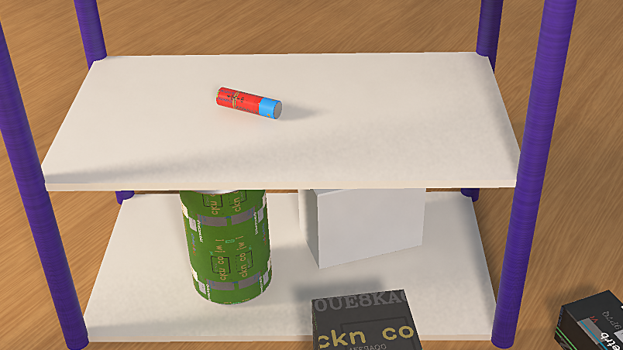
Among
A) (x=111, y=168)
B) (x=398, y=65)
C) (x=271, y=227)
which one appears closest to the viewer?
(x=111, y=168)

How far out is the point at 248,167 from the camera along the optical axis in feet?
1.779

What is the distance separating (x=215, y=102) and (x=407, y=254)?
0.216 meters

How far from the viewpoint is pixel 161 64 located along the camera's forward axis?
66.5cm

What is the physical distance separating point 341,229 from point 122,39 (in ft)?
1.750

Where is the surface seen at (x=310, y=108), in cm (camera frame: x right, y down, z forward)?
(-0.1, -5.1, 60.3)

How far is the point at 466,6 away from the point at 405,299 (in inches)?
26.01

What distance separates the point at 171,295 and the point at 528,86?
19.90 inches

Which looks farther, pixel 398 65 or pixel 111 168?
pixel 398 65

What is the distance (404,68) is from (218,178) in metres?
0.202

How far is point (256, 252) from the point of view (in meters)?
0.621

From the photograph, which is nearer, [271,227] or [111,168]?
[111,168]

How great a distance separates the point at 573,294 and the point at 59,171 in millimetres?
418

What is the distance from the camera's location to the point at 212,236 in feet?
1.961

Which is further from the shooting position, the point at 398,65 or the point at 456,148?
the point at 398,65

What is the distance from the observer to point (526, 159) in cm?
50.6

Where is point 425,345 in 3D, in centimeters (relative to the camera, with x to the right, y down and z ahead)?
(8.9, 13.3, 61.4)

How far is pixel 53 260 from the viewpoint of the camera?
56.4 cm

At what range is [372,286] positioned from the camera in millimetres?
658

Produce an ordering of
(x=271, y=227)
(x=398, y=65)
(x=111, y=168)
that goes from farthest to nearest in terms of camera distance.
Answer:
(x=271, y=227), (x=398, y=65), (x=111, y=168)

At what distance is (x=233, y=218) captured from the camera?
589 mm

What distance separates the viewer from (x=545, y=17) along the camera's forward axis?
45.0 centimetres

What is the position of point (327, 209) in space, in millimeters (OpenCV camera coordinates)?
(13, 28, 640)
